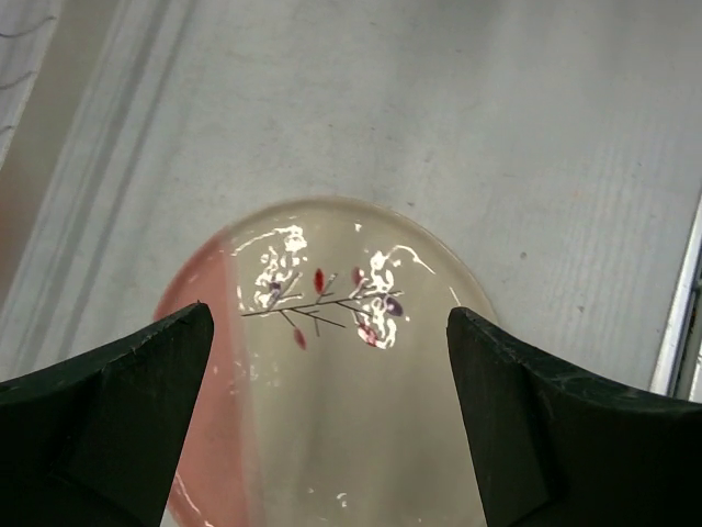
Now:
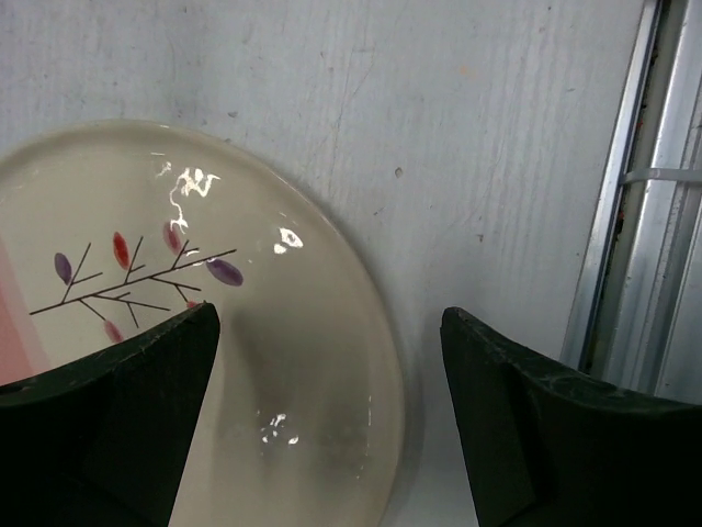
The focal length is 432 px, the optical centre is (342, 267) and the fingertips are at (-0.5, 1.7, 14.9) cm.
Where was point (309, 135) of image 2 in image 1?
[462, 223]
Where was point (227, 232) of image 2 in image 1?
[400, 279]
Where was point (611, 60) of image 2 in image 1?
[684, 202]
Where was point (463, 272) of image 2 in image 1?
[566, 331]
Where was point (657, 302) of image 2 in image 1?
out of view
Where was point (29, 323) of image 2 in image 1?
[240, 322]
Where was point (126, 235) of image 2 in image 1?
[325, 271]
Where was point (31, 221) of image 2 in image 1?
[261, 252]
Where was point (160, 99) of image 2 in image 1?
[363, 189]
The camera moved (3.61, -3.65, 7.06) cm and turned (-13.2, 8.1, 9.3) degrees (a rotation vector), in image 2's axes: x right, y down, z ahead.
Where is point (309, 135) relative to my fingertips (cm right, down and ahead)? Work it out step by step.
Match in image 1: (462, 223)
Lens distortion: small
Without the rotation = (462, 223) rotated by (13.2, -8.1, -9.3) degrees = (386, 106)
Disparity in x = 386 - 309 = 77 px
Pixels from centre = 386 - 342 = 44 px
Depth = (focal length * move right - pixels from centre * move ahead) / disparity = (432 * 3.61 - 44 * 7.06) / 77 = (1559.52 - 310.64) / 77 = 1248.88 / 77 = 16.2 cm
Right of the camera = (x - centre x) * depth / focal length = (309 - 342) * 16.2 / 432 = -1.2 cm
Down from the camera = (y - centre y) * depth / focal length = (135 - 267) * 16.2 / 432 = -5.0 cm
From the fingertips = (right, down, depth) - fingertips = (-1.2, -5.0, 16.2) - (-0.5, 1.7, 14.9) = (-0.7, -6.7, 1.3) cm
Between the fingers? no
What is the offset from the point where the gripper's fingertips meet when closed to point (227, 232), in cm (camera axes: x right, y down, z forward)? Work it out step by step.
Match in image 1: (400, 279)
Lens distortion: small
Without the rotation = (400, 279) rotated by (13.2, -8.1, -9.3) degrees = (332, 174)
Disparity in x = 332 - 227 = 105 px
Pixels from centre = 332 - 342 = -10 px
Depth = (focal length * move right - pixels from centre * move ahead) / disparity = (432 * 3.61 - (-10) * 7.06) / 105 = (1559.52 - (-70.6)) / 105 = 1630.12 / 105 = 15.5 cm
Right of the camera = (x - centre x) * depth / focal length = (227 - 342) * 15.5 / 432 = -4.1 cm
Down from the camera = (y - centre y) * depth / focal length = (232 - 267) * 15.5 / 432 = -1.3 cm
From the fingertips = (right, down, depth) - fingertips = (-4.1, -1.3, 15.5) - (-0.5, 1.7, 14.9) = (-3.6, -3.0, 0.6) cm
Between the fingers? no
